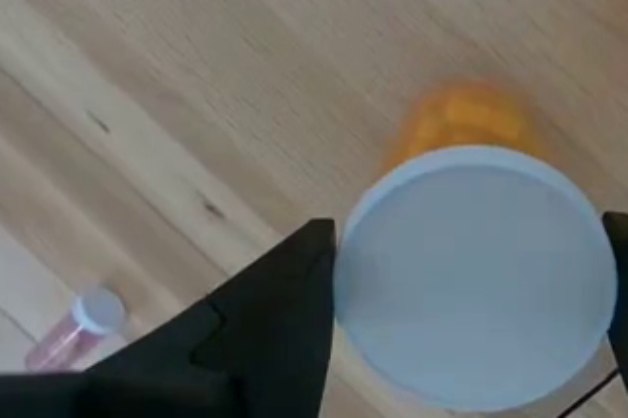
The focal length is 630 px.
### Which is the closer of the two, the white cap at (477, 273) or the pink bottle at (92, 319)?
The closer one is the white cap.

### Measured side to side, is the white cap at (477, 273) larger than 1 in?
yes

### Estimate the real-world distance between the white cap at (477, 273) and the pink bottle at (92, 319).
My estimate is 31.7 cm.

